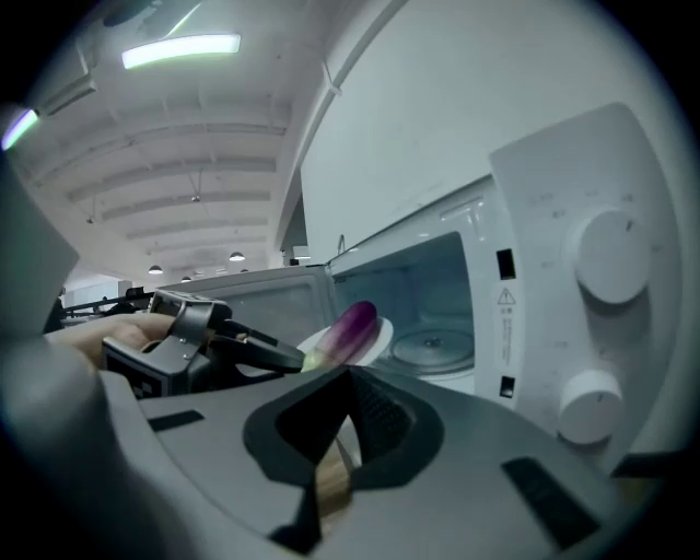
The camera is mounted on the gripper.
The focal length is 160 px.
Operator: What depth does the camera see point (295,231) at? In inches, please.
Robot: 149.5in
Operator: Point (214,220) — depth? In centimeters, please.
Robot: 423.5cm
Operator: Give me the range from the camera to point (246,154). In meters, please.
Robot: 2.526m
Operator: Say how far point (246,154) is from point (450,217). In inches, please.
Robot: 163.7in
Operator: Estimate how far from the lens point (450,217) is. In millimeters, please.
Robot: 129mm
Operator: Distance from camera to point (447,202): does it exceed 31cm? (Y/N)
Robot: N
